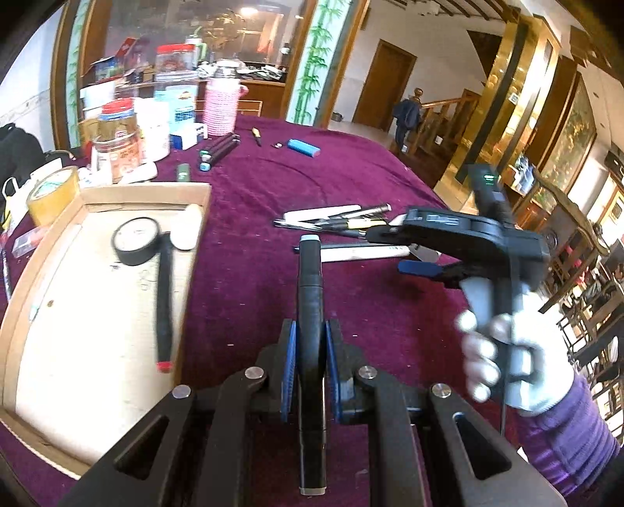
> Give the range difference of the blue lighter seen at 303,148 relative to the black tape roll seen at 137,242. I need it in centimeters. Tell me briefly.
29.0 centimetres.
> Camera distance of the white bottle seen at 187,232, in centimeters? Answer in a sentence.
It's roughly 21.1 centimetres from the lens.
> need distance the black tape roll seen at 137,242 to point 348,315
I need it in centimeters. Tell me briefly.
roughly 23.1 centimetres
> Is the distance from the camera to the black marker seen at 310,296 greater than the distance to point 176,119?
No.
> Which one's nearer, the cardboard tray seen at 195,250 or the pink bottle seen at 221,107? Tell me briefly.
The cardboard tray, by the look of it.
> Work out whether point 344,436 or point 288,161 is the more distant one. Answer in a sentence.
Point 288,161 is more distant.
